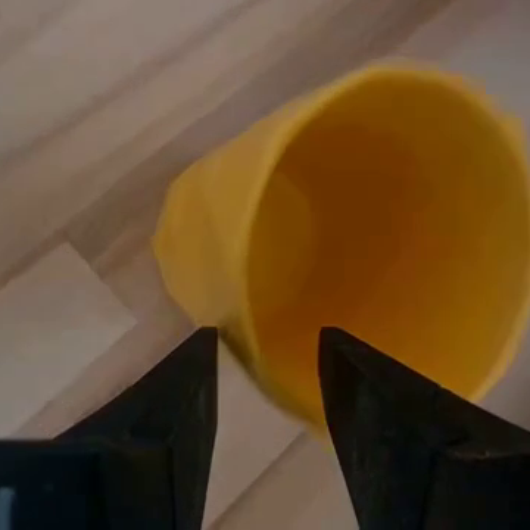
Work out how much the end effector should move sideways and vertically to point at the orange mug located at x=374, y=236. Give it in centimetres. right: 4.0 and up: 0.9
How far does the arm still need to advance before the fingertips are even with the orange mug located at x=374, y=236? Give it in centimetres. 6.5
